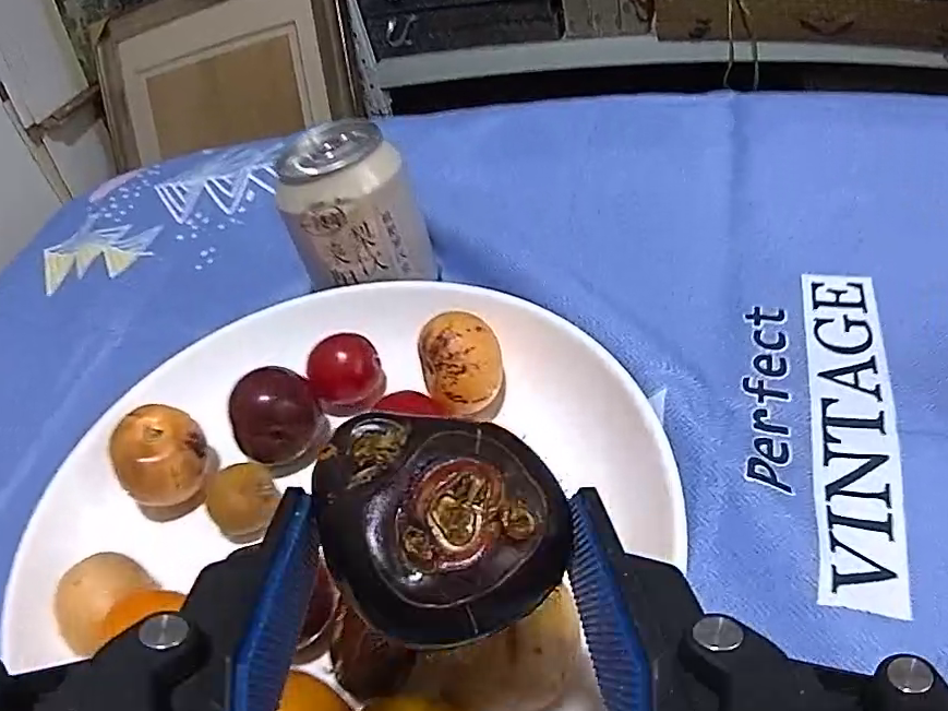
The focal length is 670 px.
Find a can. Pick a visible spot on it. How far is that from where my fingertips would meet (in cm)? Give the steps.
Where the fingertips would meet: at (448, 519), depth ≈ 12.9 cm
Can: at (345, 202), depth ≈ 29.2 cm
Ahead = object depth - fingertip depth = 29.2 - 12.9 = 16.3 cm
Right of the fingertips ≈ -4.4 cm
Down from the fingertips ≈ -9.5 cm
Total distance = sqrt(ahead^2 + right^2 + down^2) = sqrt(16.3^2 + (-4.4)^2 + (-9.5)^2) = 19.4 cm
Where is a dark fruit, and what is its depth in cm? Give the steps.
Location: (442, 518)
Opposite edges: (322, 544), (565, 503)
Span in the image = sqrt((565 - 322)^2 + (544 - 503)^2) = 246 px
Physical span ≈ 4.2 cm
Depth = focal length * physical span / span in the image = 670 * 4.2 / 246 = 11.4 cm
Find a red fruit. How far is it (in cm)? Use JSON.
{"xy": [345, 375], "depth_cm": 27.5}
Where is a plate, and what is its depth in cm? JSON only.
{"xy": [576, 405], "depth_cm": 23.9}
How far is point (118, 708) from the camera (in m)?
0.059
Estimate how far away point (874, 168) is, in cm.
32.2
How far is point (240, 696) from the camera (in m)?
0.068
